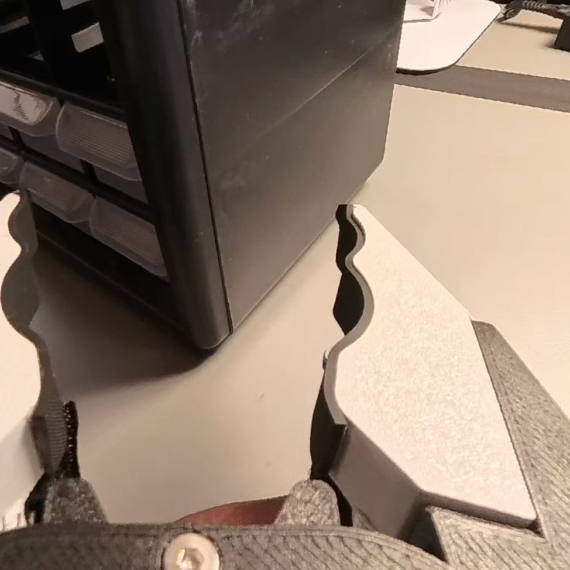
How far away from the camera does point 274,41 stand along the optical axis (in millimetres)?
146

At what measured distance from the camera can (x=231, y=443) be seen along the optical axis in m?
0.19

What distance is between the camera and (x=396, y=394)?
0.08 m

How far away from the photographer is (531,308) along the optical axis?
236 millimetres

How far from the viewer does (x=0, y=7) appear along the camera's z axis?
17.4 cm

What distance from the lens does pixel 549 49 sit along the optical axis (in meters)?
0.41

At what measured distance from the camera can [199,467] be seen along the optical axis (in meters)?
0.18

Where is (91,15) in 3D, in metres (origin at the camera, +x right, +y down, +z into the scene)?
(-0.077, -0.107, 0.164)

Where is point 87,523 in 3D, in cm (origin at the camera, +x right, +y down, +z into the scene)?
(-2.3, 2.7, 5.3)

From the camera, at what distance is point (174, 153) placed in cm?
13.1

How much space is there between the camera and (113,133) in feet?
0.48
